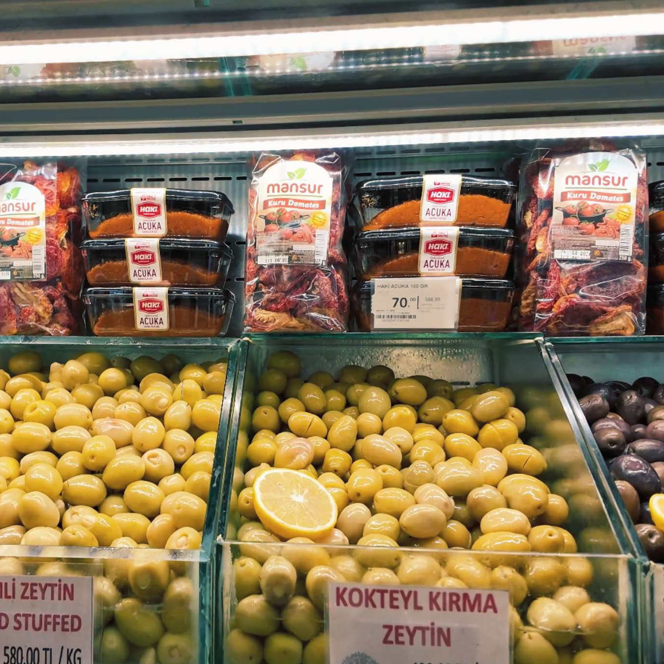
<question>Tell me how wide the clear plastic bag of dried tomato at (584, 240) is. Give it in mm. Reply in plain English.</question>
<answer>A gripper closing on the clear plastic bag of dried tomato at (584, 240) needs an opening of about 114 mm.</answer>
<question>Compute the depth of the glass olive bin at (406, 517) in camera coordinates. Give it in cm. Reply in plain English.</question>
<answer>The distance between the lens and the glass olive bin at (406, 517) is 64.4 cm.</answer>
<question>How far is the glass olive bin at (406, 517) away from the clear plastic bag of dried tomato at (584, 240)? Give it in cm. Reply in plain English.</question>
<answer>Going straight from the glass olive bin at (406, 517) to the clear plastic bag of dried tomato at (584, 240) covers 33.1 cm.</answer>
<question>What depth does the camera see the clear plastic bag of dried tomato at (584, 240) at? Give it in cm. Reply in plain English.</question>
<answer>The camera is separated from the clear plastic bag of dried tomato at (584, 240) by 78.1 cm.</answer>
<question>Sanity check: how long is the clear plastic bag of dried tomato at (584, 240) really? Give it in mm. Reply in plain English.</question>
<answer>Based on the photo, the length of the clear plastic bag of dried tomato at (584, 240) is estimated at 180 mm.</answer>
